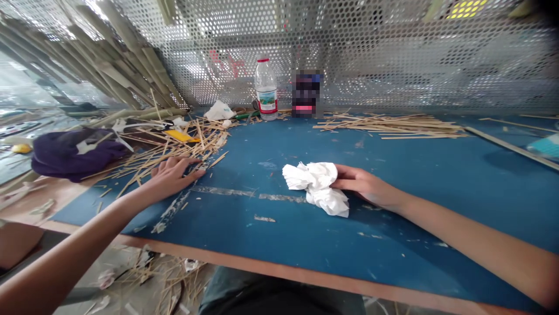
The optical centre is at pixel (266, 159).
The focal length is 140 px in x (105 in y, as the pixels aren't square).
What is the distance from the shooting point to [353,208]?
0.247 m

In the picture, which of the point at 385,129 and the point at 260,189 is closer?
the point at 260,189

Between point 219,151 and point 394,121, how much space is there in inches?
20.83

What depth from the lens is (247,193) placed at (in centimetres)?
28.5

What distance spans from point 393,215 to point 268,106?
0.460m

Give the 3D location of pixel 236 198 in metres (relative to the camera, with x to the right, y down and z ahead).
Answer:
(-0.061, 0.103, 0.277)

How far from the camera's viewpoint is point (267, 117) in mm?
497

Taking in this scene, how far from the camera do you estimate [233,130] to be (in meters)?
0.467

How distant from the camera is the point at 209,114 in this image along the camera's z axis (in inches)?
20.70

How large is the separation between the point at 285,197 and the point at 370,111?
0.520m

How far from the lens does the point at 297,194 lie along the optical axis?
27.4 cm

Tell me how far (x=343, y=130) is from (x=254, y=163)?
309 millimetres

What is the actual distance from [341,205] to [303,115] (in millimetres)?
395

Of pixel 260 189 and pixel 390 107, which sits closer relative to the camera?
pixel 260 189

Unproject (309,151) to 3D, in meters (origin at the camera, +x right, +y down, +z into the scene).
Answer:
(0.112, -0.027, 0.366)

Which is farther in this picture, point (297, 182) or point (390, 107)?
point (390, 107)

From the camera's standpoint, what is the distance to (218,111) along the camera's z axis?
1.737ft

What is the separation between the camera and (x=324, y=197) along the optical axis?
0.744ft

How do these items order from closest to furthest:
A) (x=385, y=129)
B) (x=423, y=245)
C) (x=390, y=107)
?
(x=423, y=245)
(x=385, y=129)
(x=390, y=107)

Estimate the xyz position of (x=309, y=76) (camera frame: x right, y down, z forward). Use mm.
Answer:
(146, -376, 473)

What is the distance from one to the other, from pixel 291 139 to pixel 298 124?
0.327ft

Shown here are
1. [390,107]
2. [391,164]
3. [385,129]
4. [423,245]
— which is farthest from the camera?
[390,107]

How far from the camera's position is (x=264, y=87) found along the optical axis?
1.433ft
